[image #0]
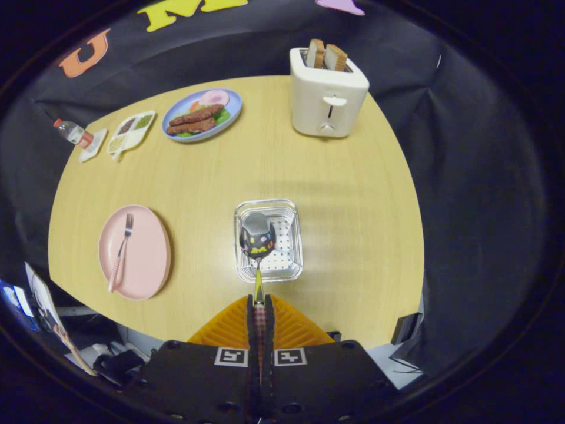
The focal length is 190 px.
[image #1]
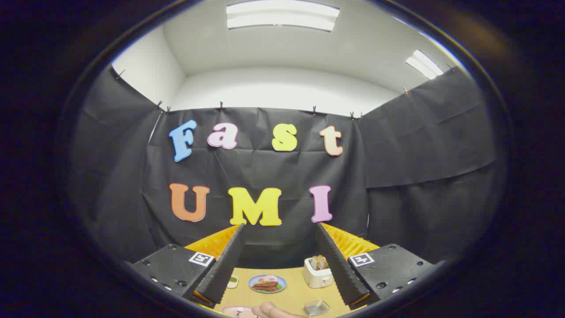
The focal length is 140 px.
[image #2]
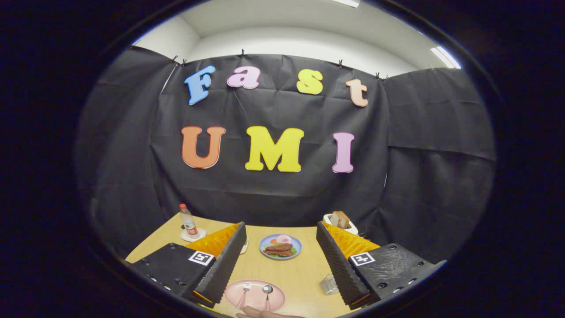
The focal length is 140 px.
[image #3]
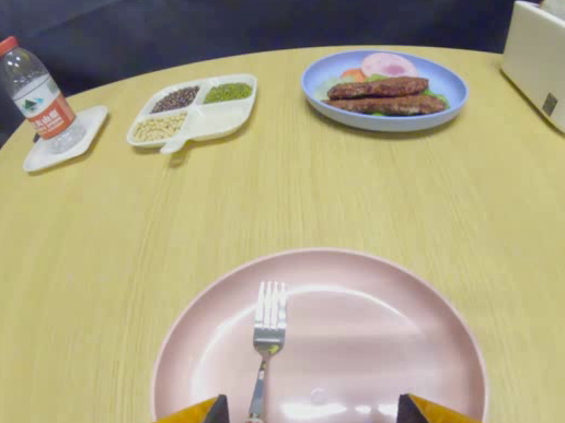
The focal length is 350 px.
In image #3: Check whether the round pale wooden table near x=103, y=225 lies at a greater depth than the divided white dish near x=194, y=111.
Nope
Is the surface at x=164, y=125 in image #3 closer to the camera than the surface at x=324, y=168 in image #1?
Yep
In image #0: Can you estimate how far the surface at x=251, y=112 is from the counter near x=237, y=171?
0.187 metres
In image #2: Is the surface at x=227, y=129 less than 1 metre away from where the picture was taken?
Yep
